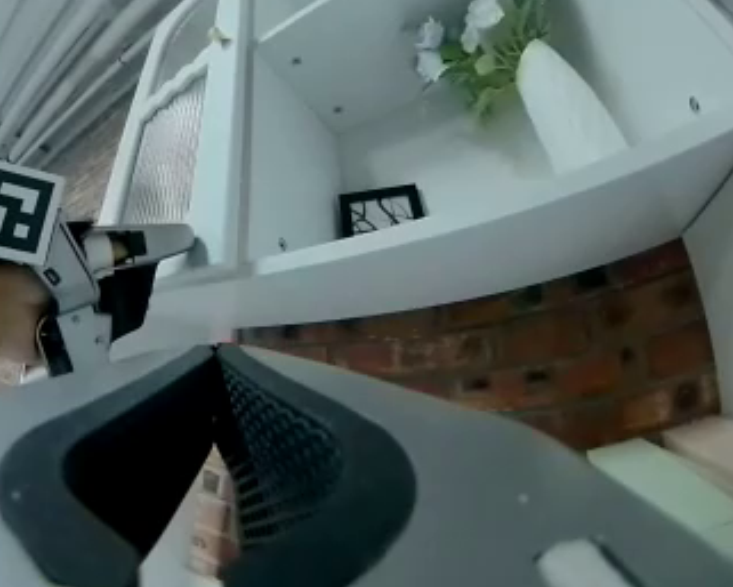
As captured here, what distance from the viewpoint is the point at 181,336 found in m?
0.56

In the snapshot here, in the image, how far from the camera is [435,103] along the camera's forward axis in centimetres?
50.9

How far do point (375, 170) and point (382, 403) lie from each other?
488 millimetres

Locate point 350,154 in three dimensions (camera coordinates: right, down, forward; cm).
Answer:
(-1.7, -22.6, 55.2)

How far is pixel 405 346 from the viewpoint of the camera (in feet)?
1.78

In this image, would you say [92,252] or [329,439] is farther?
[92,252]

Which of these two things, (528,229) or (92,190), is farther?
(92,190)

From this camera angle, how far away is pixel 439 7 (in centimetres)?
36.2

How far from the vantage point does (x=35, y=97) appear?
106.6cm

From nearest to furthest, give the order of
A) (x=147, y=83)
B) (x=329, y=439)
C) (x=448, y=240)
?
1. (x=329, y=439)
2. (x=448, y=240)
3. (x=147, y=83)

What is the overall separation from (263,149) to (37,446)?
355mm

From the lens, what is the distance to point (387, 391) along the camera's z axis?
0.10 meters

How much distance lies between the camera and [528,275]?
15.55 inches

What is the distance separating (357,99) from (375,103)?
0.03 meters

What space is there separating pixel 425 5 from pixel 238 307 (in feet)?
1.48

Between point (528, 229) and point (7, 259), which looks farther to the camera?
point (528, 229)

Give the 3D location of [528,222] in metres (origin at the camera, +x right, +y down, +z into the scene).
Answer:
(0.111, -0.042, 0.242)

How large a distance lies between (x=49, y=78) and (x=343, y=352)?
1931mm

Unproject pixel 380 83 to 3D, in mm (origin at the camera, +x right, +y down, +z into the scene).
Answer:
(40, -306, 473)

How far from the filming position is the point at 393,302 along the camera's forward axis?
441mm

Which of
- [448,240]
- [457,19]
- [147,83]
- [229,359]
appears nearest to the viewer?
[229,359]

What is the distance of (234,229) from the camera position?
0.945 ft

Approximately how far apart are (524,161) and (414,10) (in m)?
0.24
